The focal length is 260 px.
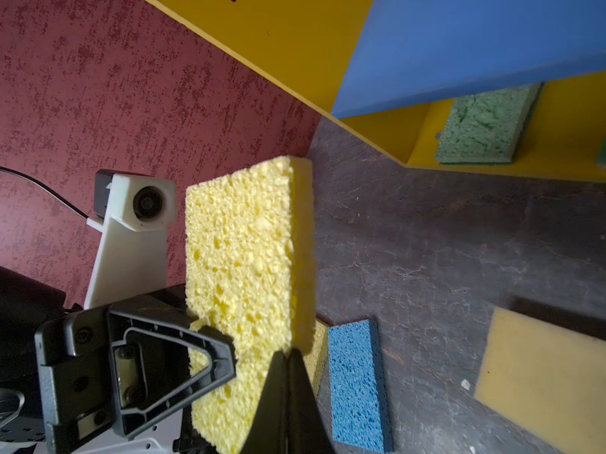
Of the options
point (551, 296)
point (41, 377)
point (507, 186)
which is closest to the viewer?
point (41, 377)

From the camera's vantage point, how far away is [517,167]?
245mm

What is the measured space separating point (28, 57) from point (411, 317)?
722mm

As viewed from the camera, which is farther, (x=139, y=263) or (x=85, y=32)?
(x=85, y=32)

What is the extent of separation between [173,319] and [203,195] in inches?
2.42

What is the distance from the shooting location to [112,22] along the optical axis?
17.68 inches

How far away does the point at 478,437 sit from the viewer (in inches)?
8.82

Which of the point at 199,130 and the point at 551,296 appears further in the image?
the point at 199,130

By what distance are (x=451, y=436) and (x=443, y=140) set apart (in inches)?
10.41

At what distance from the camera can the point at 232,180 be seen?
11.3cm

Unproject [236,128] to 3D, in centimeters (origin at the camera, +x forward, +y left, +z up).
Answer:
(59.5, 16.1, 22.2)

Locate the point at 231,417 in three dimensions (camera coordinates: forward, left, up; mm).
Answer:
(114, 32, -80)

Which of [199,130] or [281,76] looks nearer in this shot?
[281,76]

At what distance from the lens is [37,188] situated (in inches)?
17.84

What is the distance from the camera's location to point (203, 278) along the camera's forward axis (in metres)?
0.125

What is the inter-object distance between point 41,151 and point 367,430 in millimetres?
679

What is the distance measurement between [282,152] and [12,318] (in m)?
0.579

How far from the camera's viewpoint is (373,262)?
0.363 m

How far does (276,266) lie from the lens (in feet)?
0.325

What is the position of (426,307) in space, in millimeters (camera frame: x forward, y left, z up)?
(287, -130, -80)

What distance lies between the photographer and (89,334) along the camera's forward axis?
128mm

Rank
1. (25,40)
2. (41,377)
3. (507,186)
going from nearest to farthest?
1. (41,377)
2. (507,186)
3. (25,40)

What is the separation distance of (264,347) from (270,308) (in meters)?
0.016
